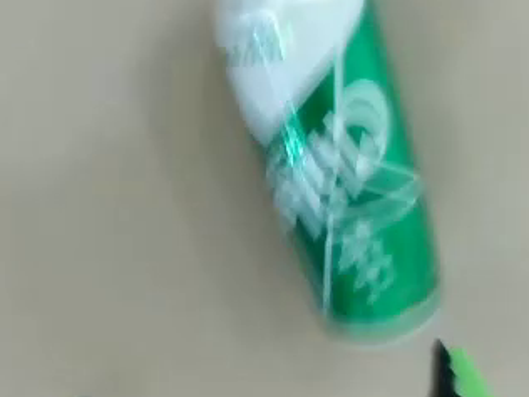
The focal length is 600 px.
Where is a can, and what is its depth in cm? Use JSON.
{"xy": [335, 149], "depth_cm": 19.4}
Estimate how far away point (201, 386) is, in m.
0.284
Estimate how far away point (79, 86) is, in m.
0.224
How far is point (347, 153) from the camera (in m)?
0.194
